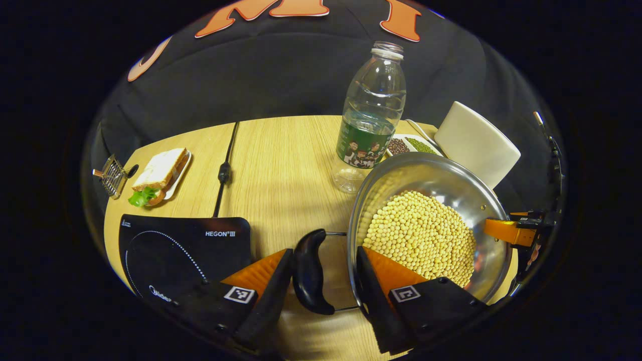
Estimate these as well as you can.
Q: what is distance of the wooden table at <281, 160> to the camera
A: 24.8 centimeters
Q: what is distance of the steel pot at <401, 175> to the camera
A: 17.3 centimeters
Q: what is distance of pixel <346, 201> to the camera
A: 21.2 centimeters
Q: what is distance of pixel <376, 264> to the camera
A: 9.6 centimeters
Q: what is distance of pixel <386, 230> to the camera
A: 16.5 centimeters
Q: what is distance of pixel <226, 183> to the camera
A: 21.6 centimeters
